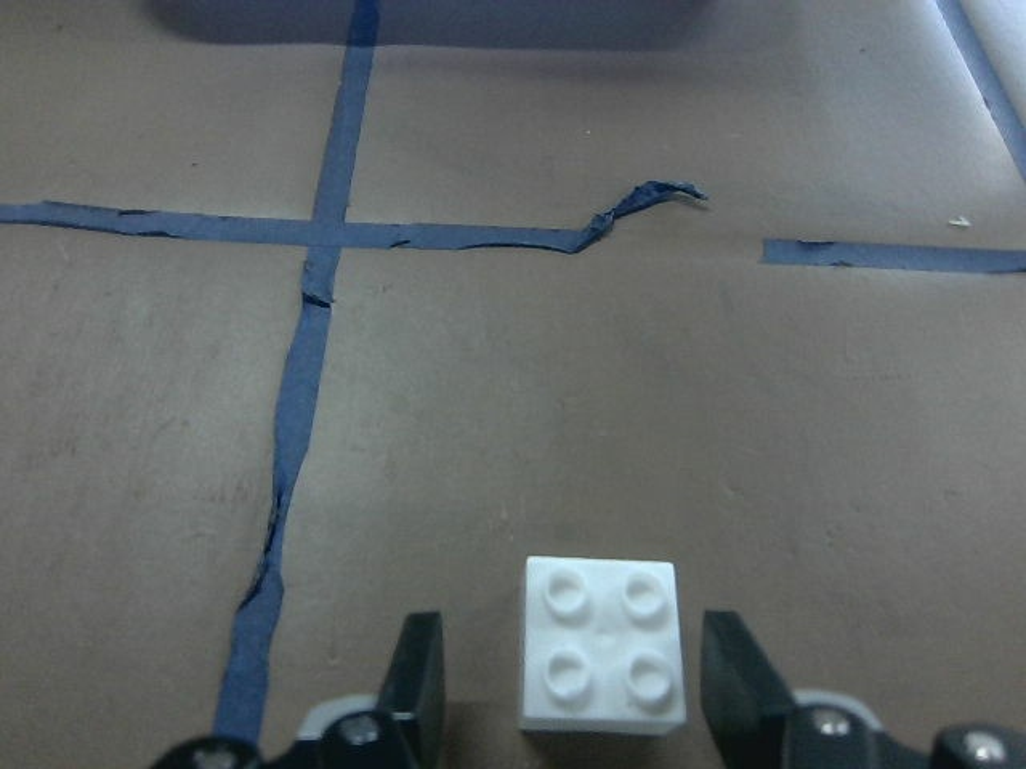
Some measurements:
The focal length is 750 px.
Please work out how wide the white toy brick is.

3.2 centimeters or so.

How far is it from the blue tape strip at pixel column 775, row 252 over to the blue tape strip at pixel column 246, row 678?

Somewhere around 18.9 centimeters.

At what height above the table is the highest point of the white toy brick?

Its top is 2.4 centimeters up.

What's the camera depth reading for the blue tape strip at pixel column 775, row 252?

That's 23.4 centimeters.

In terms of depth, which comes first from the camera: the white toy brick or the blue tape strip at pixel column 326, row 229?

The white toy brick is the nearer one.

